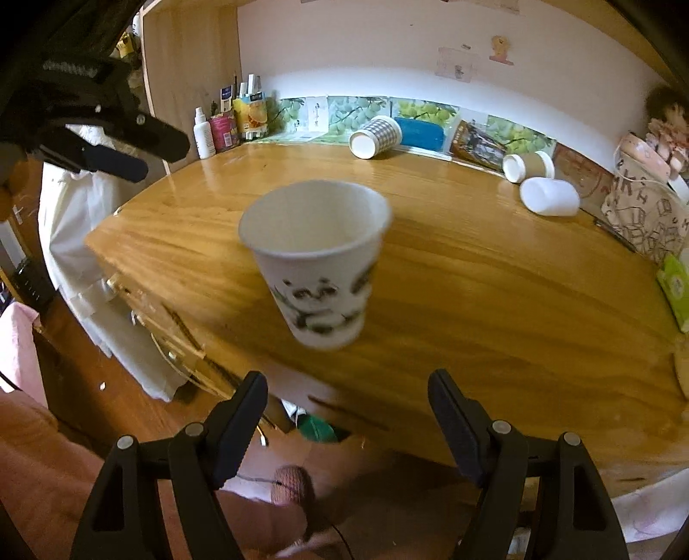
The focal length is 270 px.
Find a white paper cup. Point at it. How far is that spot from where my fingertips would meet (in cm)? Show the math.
Where the fingertips would meet: pixel (351, 376), depth ≈ 12.9 cm
White paper cup: pixel (314, 236), depth ≈ 15.0 cm
Forward = object depth - fingertip depth = 15.0 - 12.9 = 2.1 cm
Right of the fingertips ≈ -2.1 cm
Down from the fingertips ≈ -7.5 cm
Straight-line distance = sqrt(forward^2 + right^2 + down^2) = sqrt(2.1^2 + (-2.1)^2 + (-7.5)^2) = 8.1 cm
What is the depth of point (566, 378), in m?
0.14
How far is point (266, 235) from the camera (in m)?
0.13
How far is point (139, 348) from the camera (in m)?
0.65
